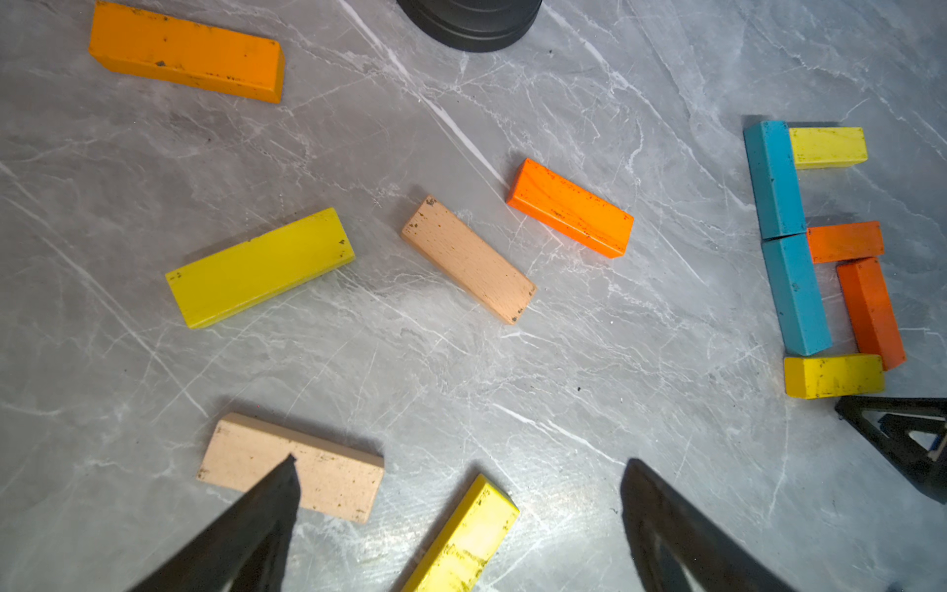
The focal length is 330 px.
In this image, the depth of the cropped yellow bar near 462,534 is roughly 0.192 m.
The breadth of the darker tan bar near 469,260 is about 0.030 m.
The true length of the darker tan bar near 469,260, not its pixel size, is 0.088 m.
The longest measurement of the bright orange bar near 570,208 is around 0.090 m.
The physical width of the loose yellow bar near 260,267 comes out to 0.031 m.
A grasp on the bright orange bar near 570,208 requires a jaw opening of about 0.032 m.
